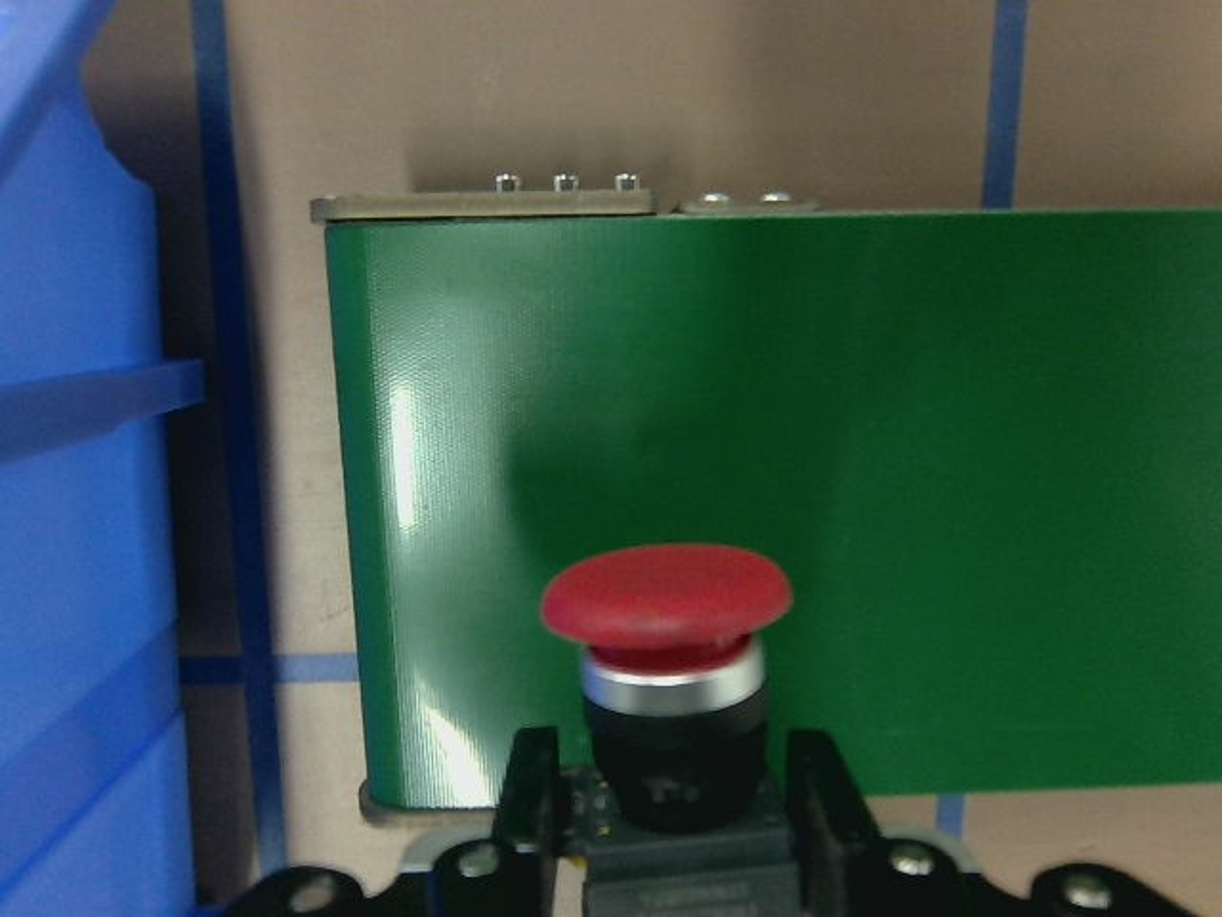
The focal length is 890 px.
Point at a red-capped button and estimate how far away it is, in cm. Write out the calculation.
Pixel: (655, 597)
Opposite edges: (545, 597), (791, 597)
Size in pixels = 791 - 545 = 246 px
Real size ~ 4.3 cm
Depth = focal length * real size / size in pixels = 890 * 4.3 / 246 = 15.6 cm
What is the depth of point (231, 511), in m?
0.29
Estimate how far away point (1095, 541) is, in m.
0.22
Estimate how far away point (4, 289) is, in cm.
18.5
